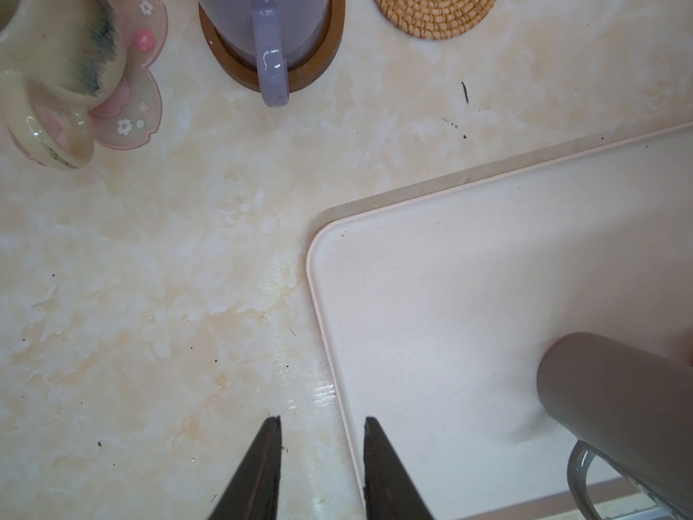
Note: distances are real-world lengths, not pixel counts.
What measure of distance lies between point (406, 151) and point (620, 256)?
0.195 metres

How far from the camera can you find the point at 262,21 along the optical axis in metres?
0.156

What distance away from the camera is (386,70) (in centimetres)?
24.3

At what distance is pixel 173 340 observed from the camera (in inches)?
9.64

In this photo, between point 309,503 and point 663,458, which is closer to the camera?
point 663,458

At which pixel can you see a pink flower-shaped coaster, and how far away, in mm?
(132,118), 227 mm

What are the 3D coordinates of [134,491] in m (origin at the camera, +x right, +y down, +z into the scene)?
(-0.186, 0.189, 0.253)

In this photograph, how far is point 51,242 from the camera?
22.9 centimetres

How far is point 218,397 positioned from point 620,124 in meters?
0.391

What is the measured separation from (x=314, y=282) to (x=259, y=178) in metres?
0.090

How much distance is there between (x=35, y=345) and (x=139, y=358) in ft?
0.289

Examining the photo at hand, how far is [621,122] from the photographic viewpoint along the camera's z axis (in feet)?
0.864

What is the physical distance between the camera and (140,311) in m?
0.240

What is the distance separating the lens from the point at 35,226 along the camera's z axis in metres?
0.226

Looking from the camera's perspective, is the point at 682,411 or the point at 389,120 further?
the point at 389,120

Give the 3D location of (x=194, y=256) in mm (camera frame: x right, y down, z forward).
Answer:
(-126, -3, 241)

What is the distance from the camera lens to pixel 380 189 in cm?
25.0
